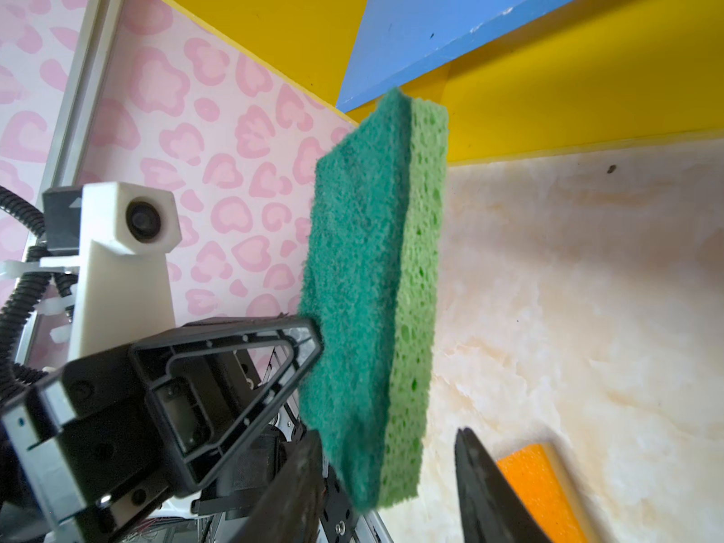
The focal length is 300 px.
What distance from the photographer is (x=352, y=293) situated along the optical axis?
0.345 ft

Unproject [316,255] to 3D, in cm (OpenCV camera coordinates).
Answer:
(-1.9, -0.6, 13.7)

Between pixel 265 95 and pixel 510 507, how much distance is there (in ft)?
2.143

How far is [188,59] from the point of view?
1.694ft

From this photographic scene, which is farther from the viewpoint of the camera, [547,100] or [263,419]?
[547,100]

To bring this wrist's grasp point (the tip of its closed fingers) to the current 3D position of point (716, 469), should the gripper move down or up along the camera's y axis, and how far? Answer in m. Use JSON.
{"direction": "down", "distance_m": 0.047}

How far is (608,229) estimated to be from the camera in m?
0.210

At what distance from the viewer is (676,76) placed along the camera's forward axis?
18.6 centimetres

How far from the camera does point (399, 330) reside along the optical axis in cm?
9.0

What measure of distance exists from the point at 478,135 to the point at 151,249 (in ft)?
1.022

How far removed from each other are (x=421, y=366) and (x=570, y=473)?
0.193 m

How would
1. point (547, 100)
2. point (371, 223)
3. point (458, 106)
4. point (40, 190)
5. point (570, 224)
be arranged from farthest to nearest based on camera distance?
1. point (40, 190)
2. point (458, 106)
3. point (547, 100)
4. point (570, 224)
5. point (371, 223)

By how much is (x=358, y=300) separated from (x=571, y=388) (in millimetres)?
199

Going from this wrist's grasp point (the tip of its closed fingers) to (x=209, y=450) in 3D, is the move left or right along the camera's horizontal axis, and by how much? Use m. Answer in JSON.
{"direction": "left", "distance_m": 0.073}

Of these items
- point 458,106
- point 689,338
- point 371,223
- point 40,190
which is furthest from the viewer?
point 40,190

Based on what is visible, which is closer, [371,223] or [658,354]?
[371,223]

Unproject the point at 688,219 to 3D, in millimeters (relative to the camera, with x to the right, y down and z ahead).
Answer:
(206, -31, 175)

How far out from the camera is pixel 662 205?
0.187 metres

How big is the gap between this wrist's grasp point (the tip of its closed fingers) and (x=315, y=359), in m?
0.049

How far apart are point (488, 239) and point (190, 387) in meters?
0.267

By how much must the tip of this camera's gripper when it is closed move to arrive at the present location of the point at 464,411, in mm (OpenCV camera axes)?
(89, 70, 180)

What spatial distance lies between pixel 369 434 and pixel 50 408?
118 millimetres

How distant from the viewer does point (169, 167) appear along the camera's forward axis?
54.4cm

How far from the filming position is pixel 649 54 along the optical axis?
20.2 centimetres

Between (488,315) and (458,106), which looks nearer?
(488,315)

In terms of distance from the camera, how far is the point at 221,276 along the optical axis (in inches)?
24.65

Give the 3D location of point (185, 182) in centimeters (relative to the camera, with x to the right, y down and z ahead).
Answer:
(-30.5, -14.6, 56.0)
